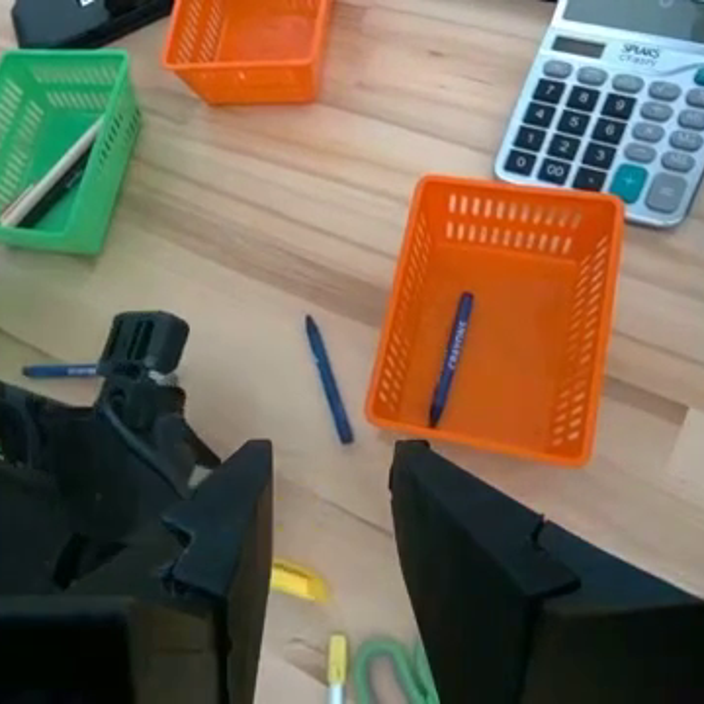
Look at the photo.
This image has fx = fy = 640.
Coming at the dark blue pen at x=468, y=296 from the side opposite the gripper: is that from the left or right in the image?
Right
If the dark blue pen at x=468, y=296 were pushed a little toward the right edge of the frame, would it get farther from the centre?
Yes
